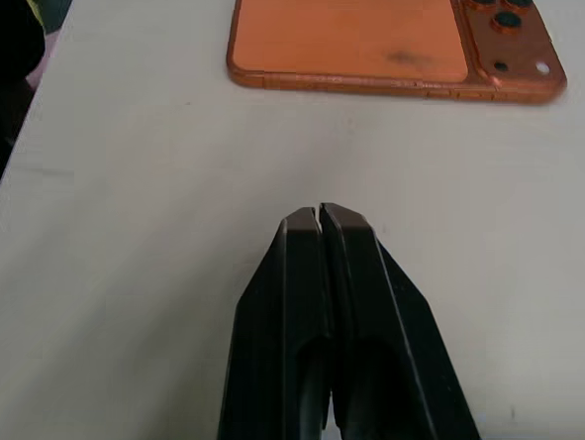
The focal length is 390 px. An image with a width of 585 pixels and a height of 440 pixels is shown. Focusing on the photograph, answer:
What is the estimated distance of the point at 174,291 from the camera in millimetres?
109

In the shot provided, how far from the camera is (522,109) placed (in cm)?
15.1

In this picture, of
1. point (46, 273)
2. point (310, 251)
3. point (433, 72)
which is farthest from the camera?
point (433, 72)

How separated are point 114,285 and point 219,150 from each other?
56 mm

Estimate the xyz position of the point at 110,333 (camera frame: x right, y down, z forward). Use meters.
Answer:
(-0.048, 0.030, 0.102)

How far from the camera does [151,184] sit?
0.126 m

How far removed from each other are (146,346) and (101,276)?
25 mm

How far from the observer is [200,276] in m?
0.112

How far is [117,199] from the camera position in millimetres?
123

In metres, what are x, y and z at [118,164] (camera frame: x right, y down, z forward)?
(-0.058, -0.019, 0.130)

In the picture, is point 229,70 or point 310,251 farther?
point 229,70

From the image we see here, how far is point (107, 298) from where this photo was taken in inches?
4.21

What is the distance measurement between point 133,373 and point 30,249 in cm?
5.0

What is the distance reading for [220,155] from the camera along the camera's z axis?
133mm

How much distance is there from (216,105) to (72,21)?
85 mm

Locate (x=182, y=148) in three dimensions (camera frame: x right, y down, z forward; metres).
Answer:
(-0.038, -0.025, 0.135)

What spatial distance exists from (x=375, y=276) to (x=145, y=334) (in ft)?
0.221

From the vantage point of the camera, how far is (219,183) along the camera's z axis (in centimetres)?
12.7

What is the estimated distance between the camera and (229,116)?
0.469ft

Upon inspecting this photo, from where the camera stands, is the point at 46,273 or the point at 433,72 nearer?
the point at 46,273

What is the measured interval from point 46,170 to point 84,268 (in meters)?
0.042

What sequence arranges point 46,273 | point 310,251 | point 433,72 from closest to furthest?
point 310,251, point 46,273, point 433,72
